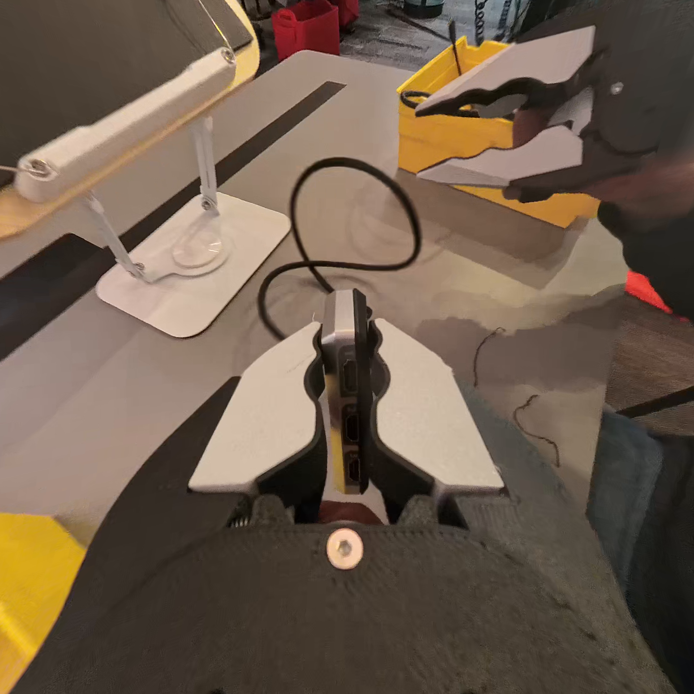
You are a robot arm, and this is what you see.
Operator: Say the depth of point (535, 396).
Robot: About 290 mm
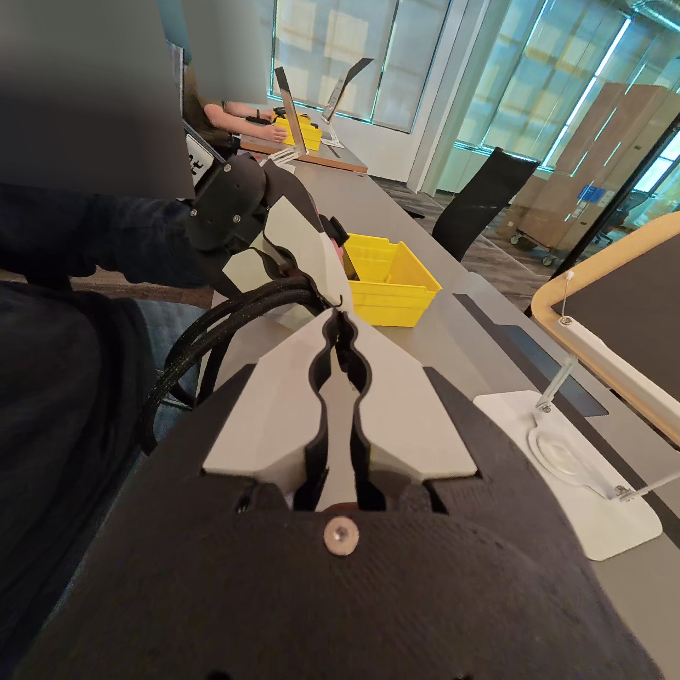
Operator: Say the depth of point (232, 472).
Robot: About 64 mm
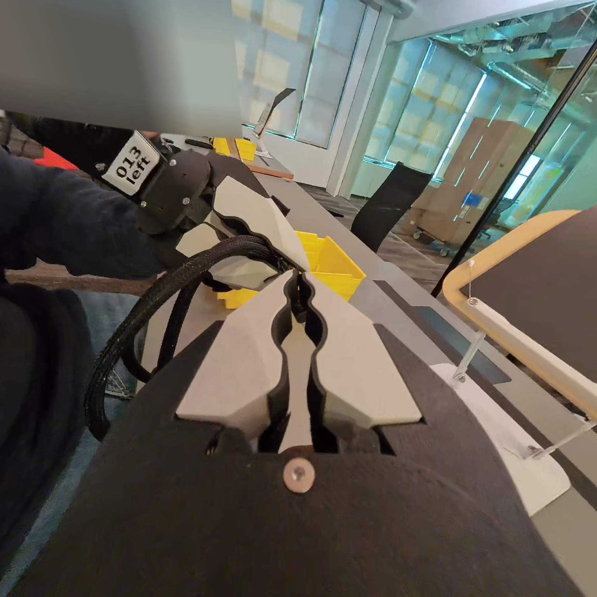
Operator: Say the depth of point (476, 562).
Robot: About 40 mm
